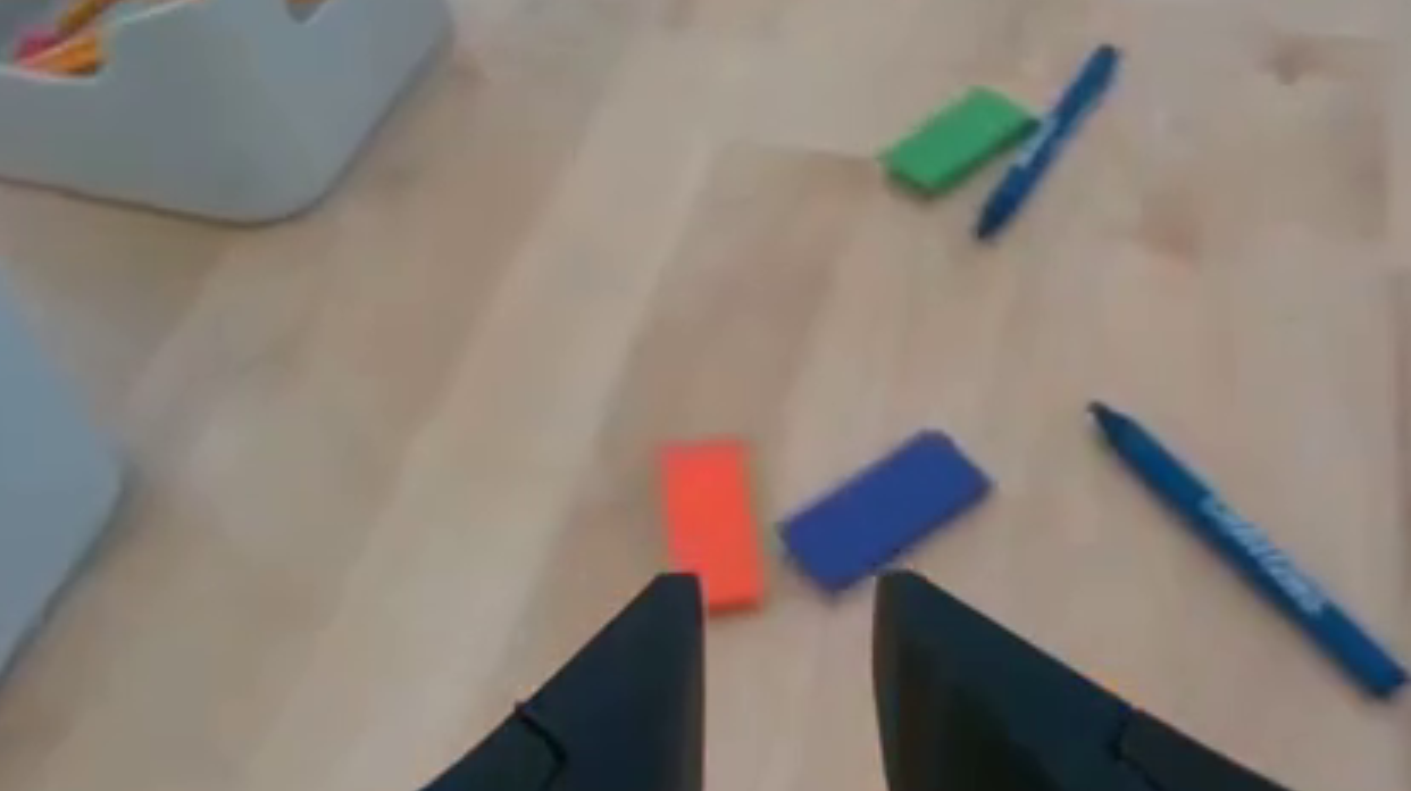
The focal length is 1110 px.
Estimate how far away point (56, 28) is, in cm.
40.4
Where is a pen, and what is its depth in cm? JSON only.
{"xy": [1252, 547], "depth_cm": 23.8}
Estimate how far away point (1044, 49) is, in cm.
35.2
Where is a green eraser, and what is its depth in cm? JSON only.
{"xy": [959, 138], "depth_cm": 32.6}
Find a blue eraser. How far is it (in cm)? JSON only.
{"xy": [884, 506], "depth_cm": 25.8}
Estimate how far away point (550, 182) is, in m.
0.35
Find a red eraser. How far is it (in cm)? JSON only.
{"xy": [707, 523], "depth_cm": 25.9}
